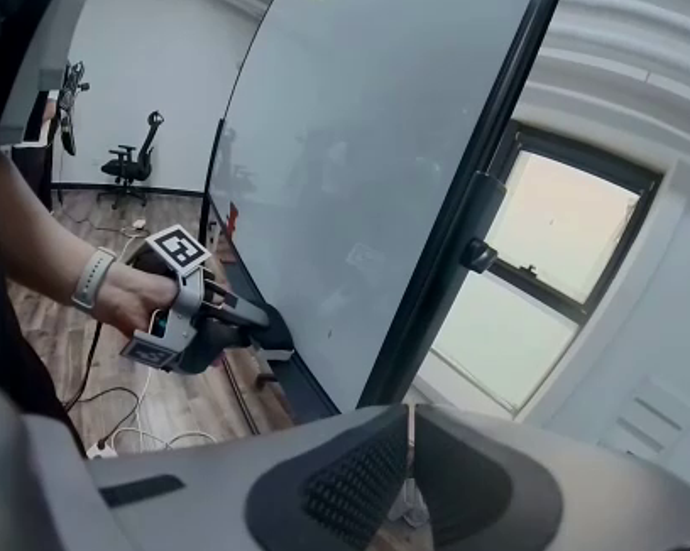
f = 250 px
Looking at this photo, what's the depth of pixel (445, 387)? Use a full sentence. The depth of pixel (445, 387) is 170.1cm.
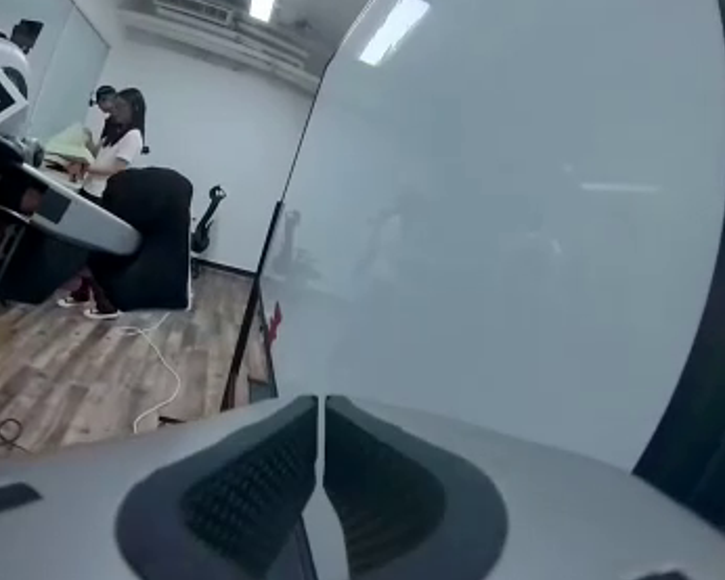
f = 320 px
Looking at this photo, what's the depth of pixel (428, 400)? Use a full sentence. The depth of pixel (428, 400) is 19.9cm.
